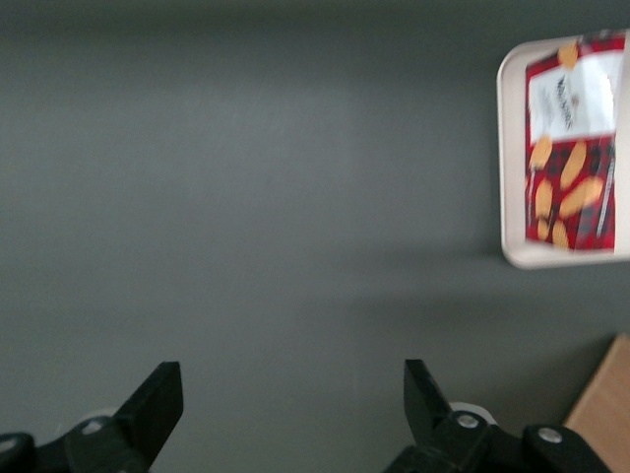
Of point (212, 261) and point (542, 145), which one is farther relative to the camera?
point (212, 261)

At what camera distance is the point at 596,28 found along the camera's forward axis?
0.445 metres

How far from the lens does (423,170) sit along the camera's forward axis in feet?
1.593

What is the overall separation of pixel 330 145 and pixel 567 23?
1.017 feet

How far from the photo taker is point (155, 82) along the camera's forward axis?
49.0cm

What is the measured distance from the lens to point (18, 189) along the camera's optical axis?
526mm

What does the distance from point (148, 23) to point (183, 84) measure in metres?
0.085

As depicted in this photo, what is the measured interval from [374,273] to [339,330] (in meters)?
0.094

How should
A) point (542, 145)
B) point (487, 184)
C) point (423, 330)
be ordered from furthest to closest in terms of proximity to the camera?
1. point (423, 330)
2. point (487, 184)
3. point (542, 145)

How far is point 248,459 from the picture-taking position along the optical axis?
0.572 m

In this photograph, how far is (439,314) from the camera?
516 mm

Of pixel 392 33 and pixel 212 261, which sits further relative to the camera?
pixel 212 261

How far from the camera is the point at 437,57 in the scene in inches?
18.18

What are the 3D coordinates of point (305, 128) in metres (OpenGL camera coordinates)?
(-0.015, 0.144, -0.487)

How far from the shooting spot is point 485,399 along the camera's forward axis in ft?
1.742

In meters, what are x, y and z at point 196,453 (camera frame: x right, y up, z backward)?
(-0.184, -0.322, -0.577)

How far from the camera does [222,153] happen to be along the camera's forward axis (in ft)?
1.638

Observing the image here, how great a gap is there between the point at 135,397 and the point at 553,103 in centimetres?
47.0

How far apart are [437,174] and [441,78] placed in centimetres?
11.7

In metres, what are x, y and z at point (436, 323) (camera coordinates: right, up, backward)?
(0.161, -0.111, -0.518)

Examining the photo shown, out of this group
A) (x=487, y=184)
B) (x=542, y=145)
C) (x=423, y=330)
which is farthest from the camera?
(x=423, y=330)

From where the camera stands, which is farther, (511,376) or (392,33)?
(511,376)

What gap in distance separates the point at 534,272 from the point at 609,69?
24.8cm
